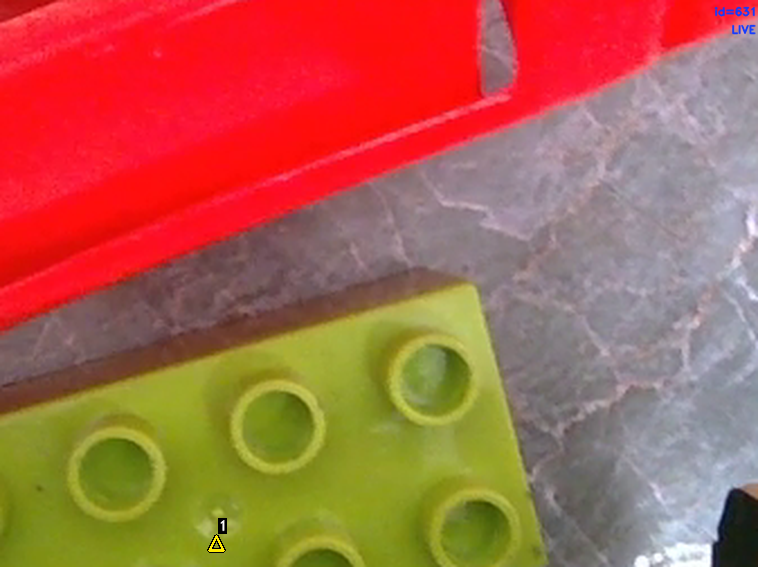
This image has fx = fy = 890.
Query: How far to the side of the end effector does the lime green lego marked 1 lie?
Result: Left 0.7 centimetres
